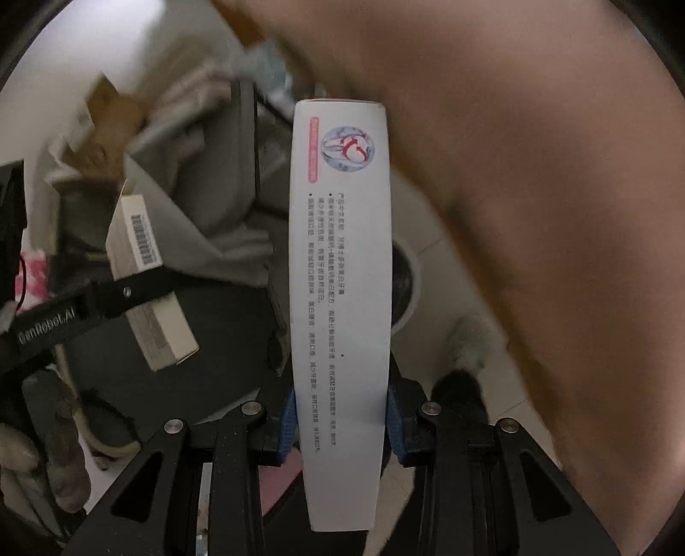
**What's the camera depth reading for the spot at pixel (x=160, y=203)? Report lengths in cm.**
37.3

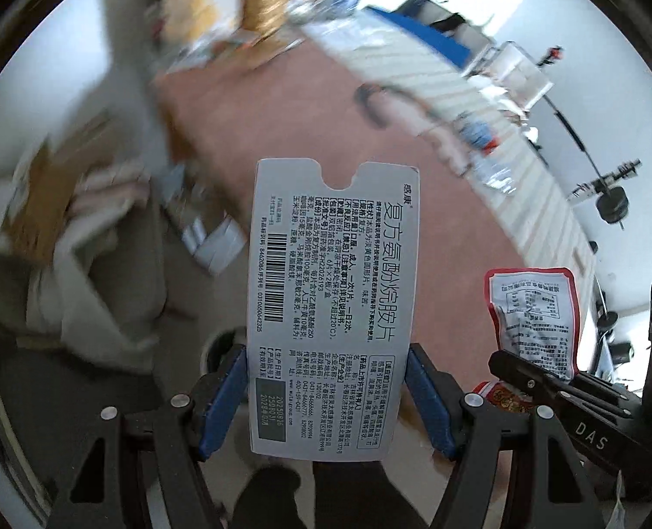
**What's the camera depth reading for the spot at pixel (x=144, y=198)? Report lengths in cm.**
47.7

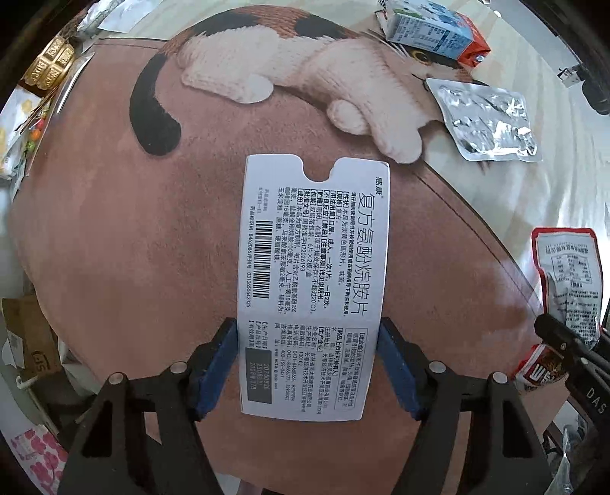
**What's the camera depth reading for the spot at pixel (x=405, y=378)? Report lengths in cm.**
7.7

